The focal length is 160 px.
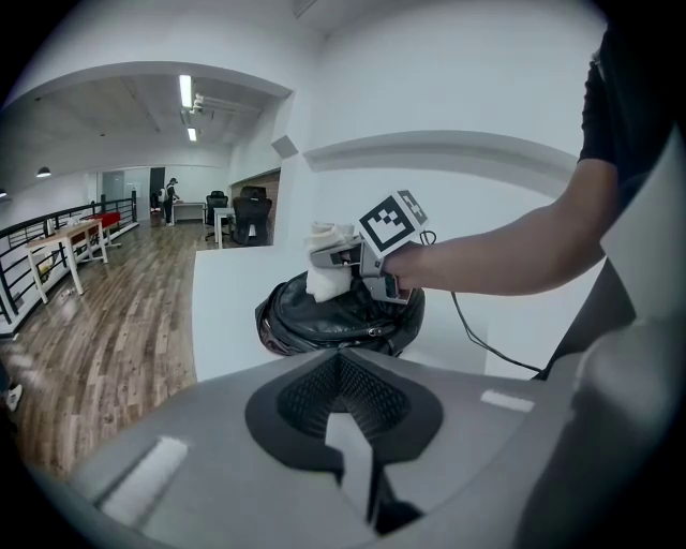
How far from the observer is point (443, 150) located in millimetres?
665

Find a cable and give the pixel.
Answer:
(506, 357)

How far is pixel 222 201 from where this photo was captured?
309.3 centimetres

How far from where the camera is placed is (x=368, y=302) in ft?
1.088

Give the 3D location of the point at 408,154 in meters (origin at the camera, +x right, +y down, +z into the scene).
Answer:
(0.423, -0.703, 0.809)

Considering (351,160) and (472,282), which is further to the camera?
(351,160)

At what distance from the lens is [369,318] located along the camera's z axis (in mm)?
307

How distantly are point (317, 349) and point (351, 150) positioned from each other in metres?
1.374

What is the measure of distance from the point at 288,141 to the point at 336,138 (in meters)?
0.547

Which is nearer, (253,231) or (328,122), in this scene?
(328,122)

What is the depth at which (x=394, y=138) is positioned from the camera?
2.495 ft

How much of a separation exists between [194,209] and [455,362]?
6500 mm

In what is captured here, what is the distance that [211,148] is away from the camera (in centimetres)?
354.3

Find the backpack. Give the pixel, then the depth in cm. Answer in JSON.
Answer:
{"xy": [321, 321], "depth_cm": 29.0}

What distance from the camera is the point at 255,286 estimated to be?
0.437 meters

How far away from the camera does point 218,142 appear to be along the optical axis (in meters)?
3.567

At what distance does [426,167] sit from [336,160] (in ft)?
2.605

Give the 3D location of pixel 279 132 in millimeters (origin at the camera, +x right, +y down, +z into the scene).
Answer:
(-584, -1366, 1247)

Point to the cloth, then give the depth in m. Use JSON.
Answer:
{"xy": [328, 284], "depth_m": 0.301}

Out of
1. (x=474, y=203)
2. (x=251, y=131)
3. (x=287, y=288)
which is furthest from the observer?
(x=251, y=131)
